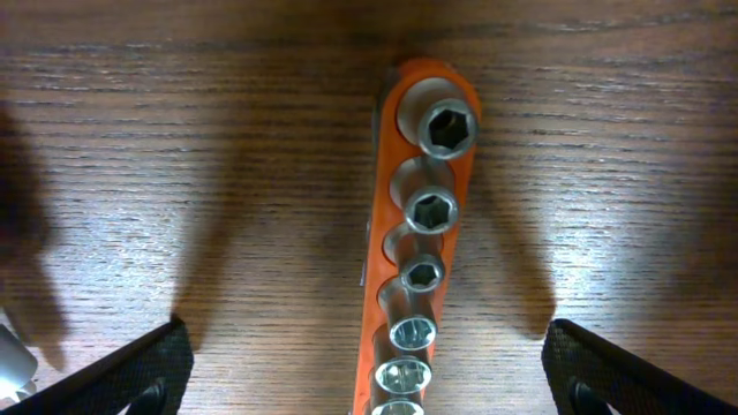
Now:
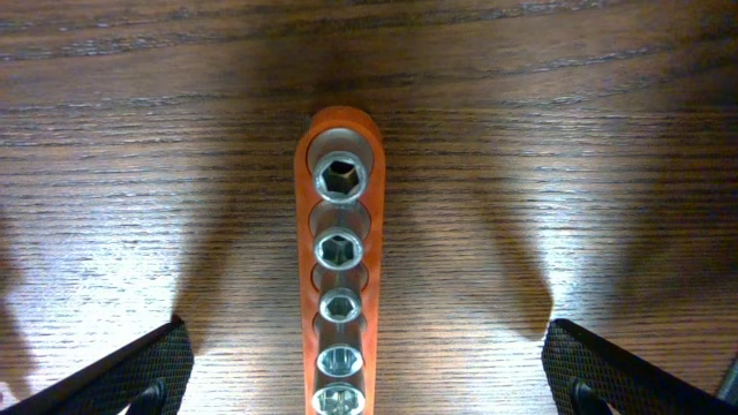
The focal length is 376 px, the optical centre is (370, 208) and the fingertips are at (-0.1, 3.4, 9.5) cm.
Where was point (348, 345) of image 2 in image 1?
[423, 317]
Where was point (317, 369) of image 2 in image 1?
[384, 343]
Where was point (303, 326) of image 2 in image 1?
[365, 301]
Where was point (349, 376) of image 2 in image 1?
[421, 349]
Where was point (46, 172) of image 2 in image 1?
[96, 121]
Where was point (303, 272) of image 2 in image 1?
[375, 241]
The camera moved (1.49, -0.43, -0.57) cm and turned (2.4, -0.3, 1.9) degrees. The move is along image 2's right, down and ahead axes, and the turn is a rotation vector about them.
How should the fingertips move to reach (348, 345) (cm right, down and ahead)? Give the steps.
In image 1: (423, 317)
Lens distortion: small
Without the rotation = (423, 317) rotated by (-2.4, 0.3, -1.9) degrees = (430, 332)
Parallax in x = 430 - 348 = 82 px
Pixels from centre = 430 - 370 = 60 px
Depth = (focal length * move right - pixels from centre * move ahead) / parallax = (376 * 1.49 - 60 * (-0.57)) / 82 = (560.24 - (-34.2)) / 82 = 594.44 / 82 = 7.2 cm
Right of the camera = (x - centre x) * depth / focal length = (348 - 370) * 7.2 / 376 = -0.4 cm
Down from the camera = (y - centre y) * depth / focal length = (345 - 208) * 7.2 / 376 = 2.6 cm
Offset = (right, down, depth) - fingertips = (-0.4, 2.6, 7.2) - (-0.1, 3.4, 9.5) = (-0.3, -0.8, -2.3) cm
Between the fingers? maybe
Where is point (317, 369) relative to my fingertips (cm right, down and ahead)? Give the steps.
In image 1: (384, 343)
Lens distortion: small
Without the rotation = (384, 343) rotated by (-2.4, 0.3, -1.9) degrees = (391, 361)
Parallax in x = 391 - 317 = 74 px
Pixels from centre = 391 - 370 = 21 px
Depth = (focal length * move right - pixels from centre * move ahead) / parallax = (376 * 1.49 - 21 * (-0.57)) / 74 = (560.24 - (-11.97)) / 74 = 572.21 / 74 = 7.7 cm
Right of the camera = (x - centre x) * depth / focal length = (317 - 370) * 7.7 / 376 = -1.1 cm
Down from the camera = (y - centre y) * depth / focal length = (369 - 208) * 7.7 / 376 = 3.3 cm
Offset = (right, down, depth) - fingertips = (-1.1, 3.3, 7.7) - (-0.1, 3.4, 9.5) = (-1.0, -0.1, -1.8) cm
Between the fingers? yes
